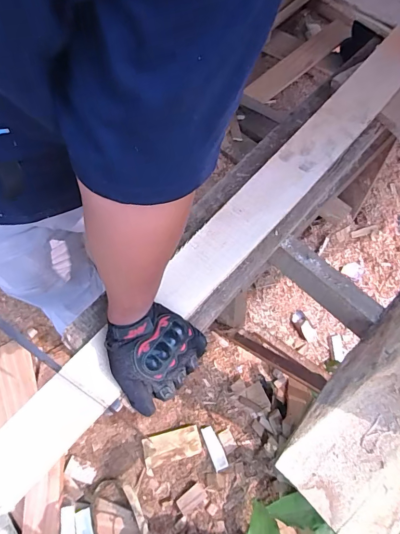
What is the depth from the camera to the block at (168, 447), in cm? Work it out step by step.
Edge pixels: (143, 458), (201, 442)
True size parallel to the image plane ≈ 17.6 cm
Apparent size = √((201 - 143)² + (458 - 442)²) = 60 px
Focal length ≈ 370 px
Depth = focal length × true size / apparent size = 370 × 17.6 / 60 = 108.5 cm
